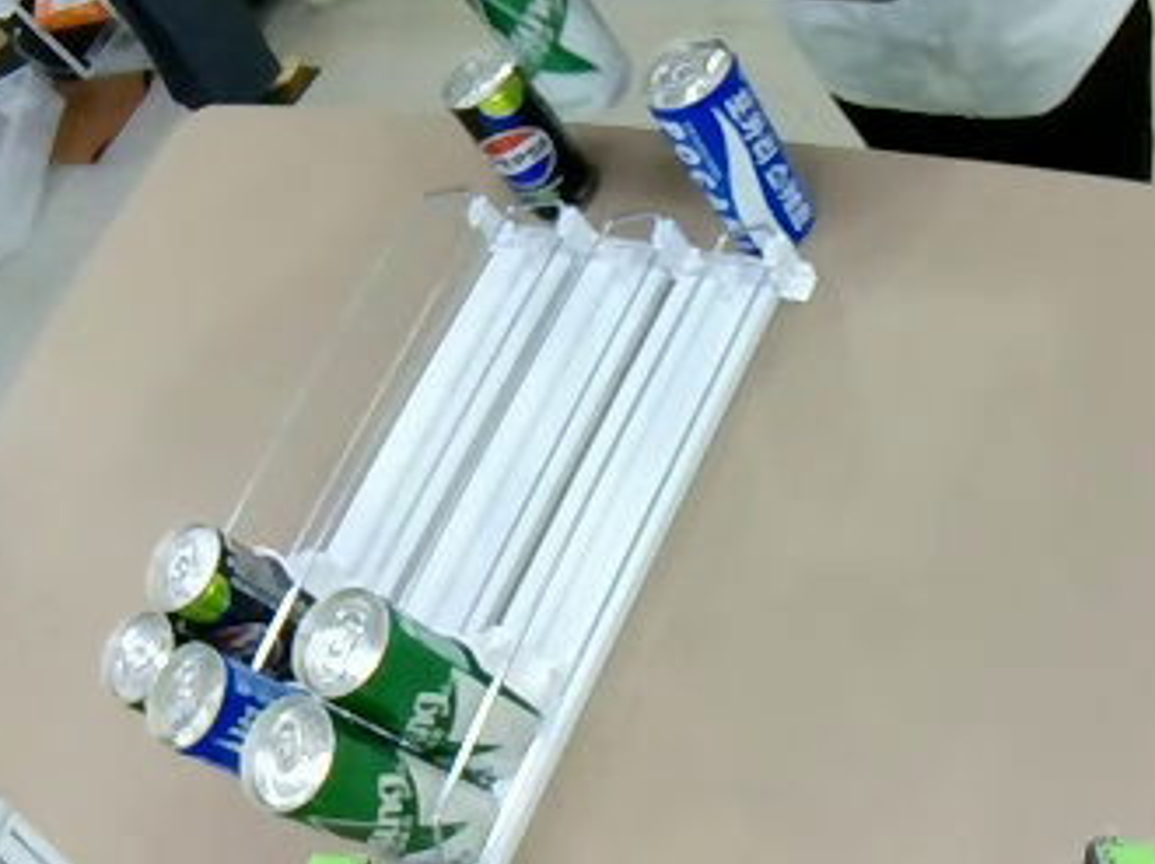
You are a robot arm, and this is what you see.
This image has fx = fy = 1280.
> Which way should the camera pan to bring the green can @ (320, 767) to the centre of the view, left or right?
left
> In this photo, which edge of the blue rack can @ (726, 138) faces toward the green can @ (320, 767): left or right?
left
